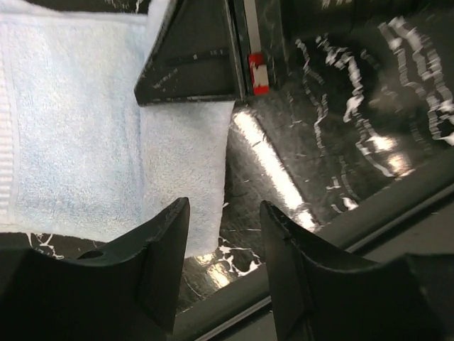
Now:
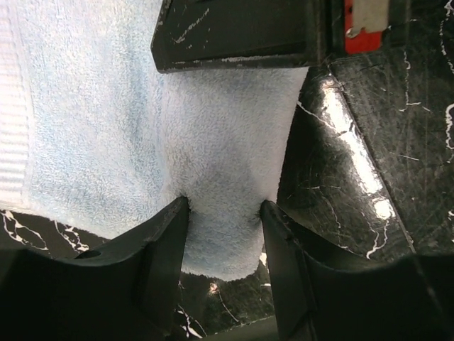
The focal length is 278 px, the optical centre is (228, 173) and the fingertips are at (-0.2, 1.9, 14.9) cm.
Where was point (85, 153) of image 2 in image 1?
[68, 171]
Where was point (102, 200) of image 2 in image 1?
[84, 208]
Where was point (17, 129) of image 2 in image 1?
[3, 156]
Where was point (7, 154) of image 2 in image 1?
out of view
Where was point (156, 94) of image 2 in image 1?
[133, 122]
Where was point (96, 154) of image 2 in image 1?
[80, 171]
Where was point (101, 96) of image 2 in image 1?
[86, 125]
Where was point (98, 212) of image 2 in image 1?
[82, 217]
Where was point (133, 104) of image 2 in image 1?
[113, 130]
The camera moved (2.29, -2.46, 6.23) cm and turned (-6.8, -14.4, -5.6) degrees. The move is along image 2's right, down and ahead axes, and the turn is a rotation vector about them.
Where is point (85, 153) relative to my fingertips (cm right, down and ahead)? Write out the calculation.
In image 1: (68, 171)
Lens distortion: small
With the camera's turn undone = (68, 171) rotated by (6.8, 14.4, 5.6) degrees = (152, 129)
Parallax in x = 152 - 85 = 67 px
Pixels from centre = 152 - 228 = -76 px
Depth = (focal length * move right - pixels from centre * move ahead) / parallax = (278 * 2.29 - (-76) * 6.23) / 67 = (636.62 - (-473.48)) / 67 = 1110.1 / 67 = 16.6 cm
Right of the camera = (x - centre x) * depth / focal length = (85 - 228) * 16.6 / 278 = -8.5 cm
Down from the camera = (y - centre y) * depth / focal length = (153 - 173) * 16.6 / 278 = -1.2 cm
From the fingertips = (right, down, depth) - fingertips = (-8.5, -1.2, 16.6) - (-0.2, 1.9, 14.9) = (-8.3, -3.1, 1.7) cm
Is that point where the fingertips would close? no
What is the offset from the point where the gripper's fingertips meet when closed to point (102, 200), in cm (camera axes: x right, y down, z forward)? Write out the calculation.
In image 1: (84, 208)
Lens distortion: small
With the camera's turn undone = (84, 208) rotated by (6.8, 14.4, 5.6) degrees = (163, 163)
Parallax in x = 163 - 102 = 61 px
Pixels from centre = 163 - 228 = -65 px
Depth = (focal length * move right - pixels from centre * move ahead) / parallax = (278 * 2.29 - (-65) * 6.23) / 61 = (636.62 - (-404.95)) / 61 = 1041.57 / 61 = 17.1 cm
Right of the camera = (x - centre x) * depth / focal length = (102 - 228) * 17.1 / 278 = -7.8 cm
Down from the camera = (y - centre y) * depth / focal length = (200 - 173) * 17.1 / 278 = 1.7 cm
From the fingertips = (right, down, depth) - fingertips = (-7.8, 1.7, 17.1) - (-0.2, 1.9, 14.9) = (-7.6, -0.2, 2.2) cm
Is that point where the fingertips would close? no
